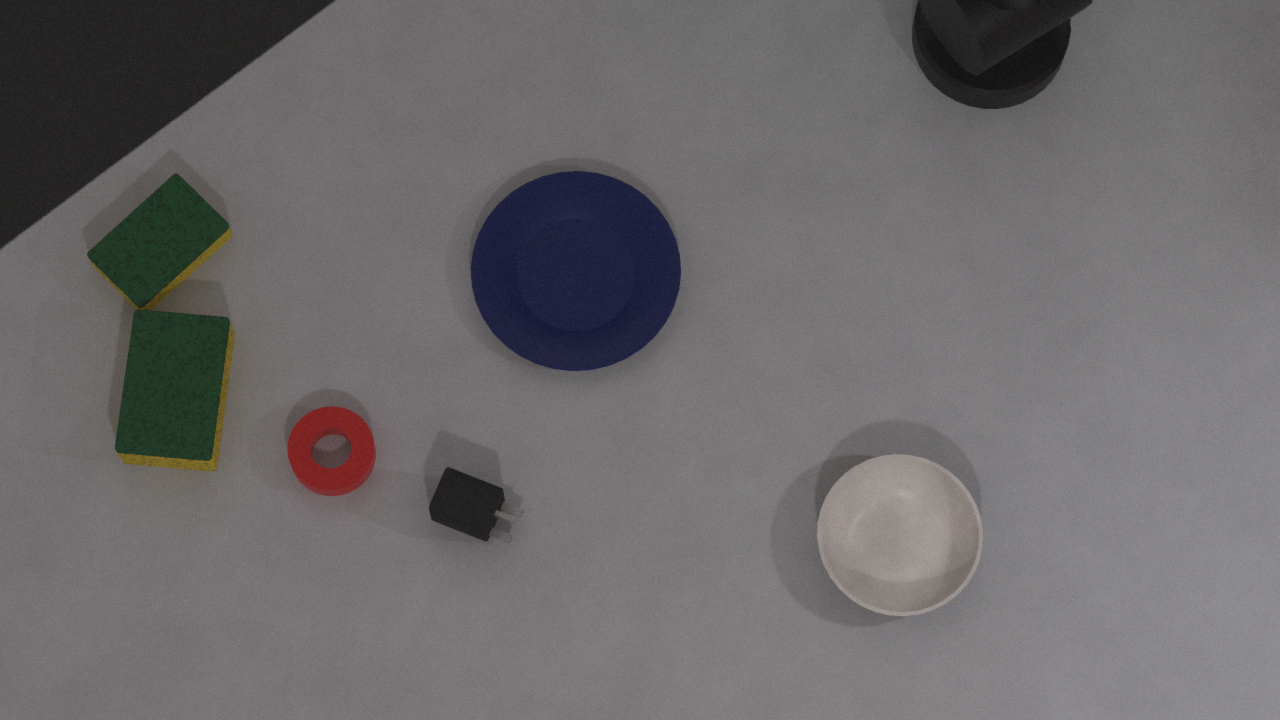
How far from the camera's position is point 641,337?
2495 mm

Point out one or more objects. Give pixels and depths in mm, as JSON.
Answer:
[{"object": "bowl", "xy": [900, 535], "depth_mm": 2461}, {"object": "charger", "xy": [472, 506], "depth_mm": 2425}]

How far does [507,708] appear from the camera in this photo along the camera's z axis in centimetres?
242.6

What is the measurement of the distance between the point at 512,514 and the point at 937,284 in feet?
1.254

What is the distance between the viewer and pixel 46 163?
3.339 m

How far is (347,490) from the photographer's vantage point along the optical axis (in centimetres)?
246.5

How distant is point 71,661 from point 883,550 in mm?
625

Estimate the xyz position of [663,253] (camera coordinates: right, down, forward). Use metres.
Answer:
(0.018, -0.084, 2.516)

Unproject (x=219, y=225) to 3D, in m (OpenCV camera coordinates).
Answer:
(-0.329, -0.105, 2.506)

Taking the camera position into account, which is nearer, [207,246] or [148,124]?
[207,246]

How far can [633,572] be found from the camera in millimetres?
2456

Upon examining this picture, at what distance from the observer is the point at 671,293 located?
8.218 feet

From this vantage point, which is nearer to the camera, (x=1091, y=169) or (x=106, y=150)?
(x=1091, y=169)

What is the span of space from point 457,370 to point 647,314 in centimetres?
15.5

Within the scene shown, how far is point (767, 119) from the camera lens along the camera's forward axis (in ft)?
8.403

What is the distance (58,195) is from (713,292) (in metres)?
1.052

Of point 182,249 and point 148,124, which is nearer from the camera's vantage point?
point 182,249

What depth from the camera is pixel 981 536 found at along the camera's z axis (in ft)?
7.962
